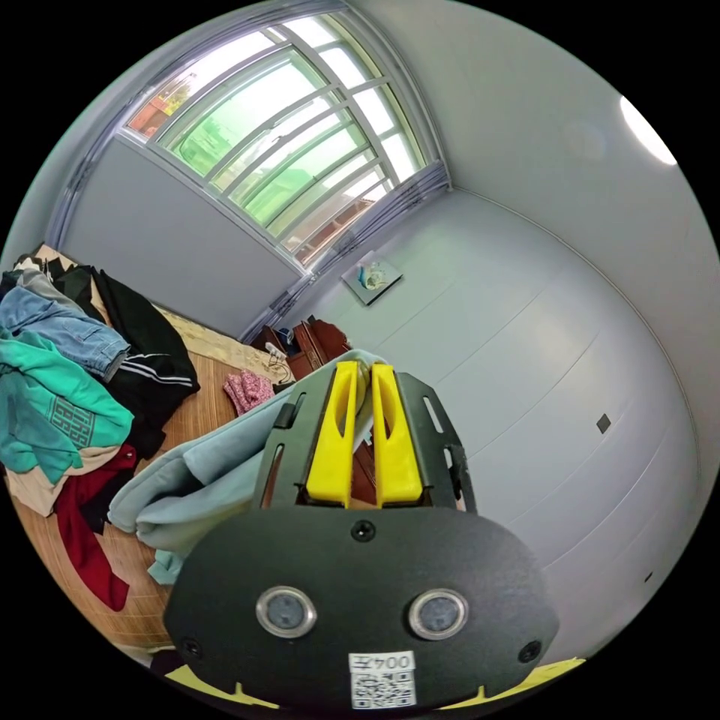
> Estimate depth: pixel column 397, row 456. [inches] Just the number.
2.9
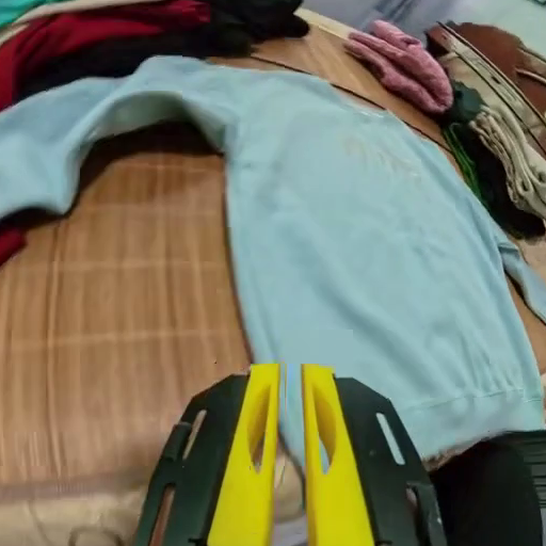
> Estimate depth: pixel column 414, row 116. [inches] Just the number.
33.6
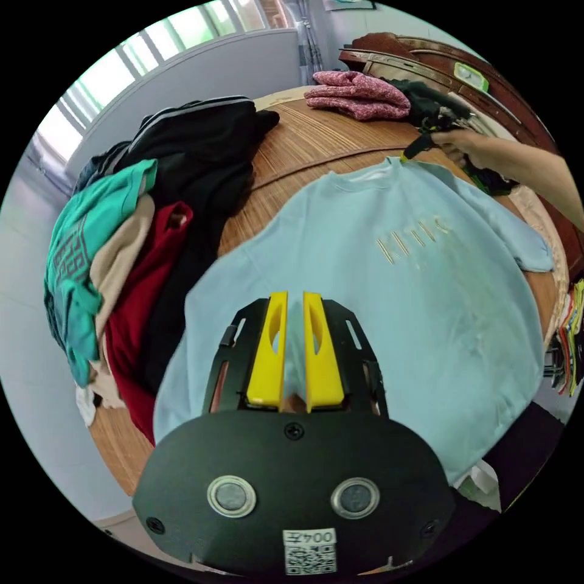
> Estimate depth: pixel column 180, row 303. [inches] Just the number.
10.3
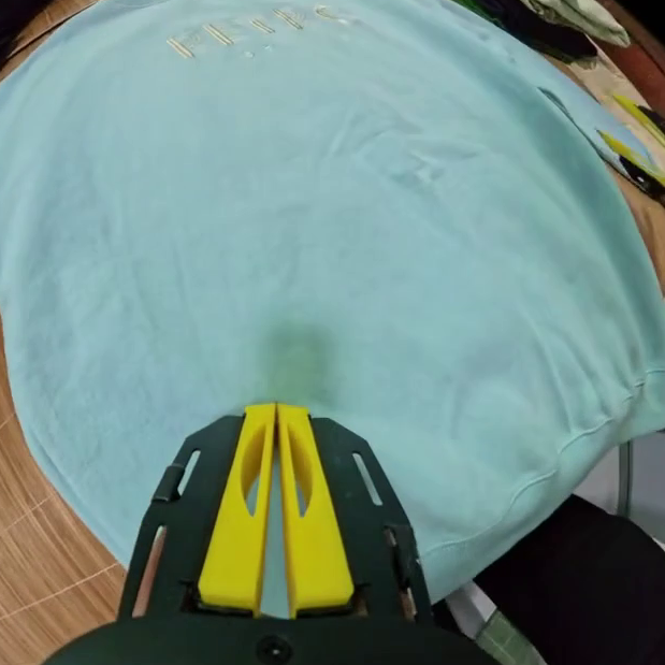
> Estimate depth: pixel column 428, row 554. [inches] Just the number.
6.8
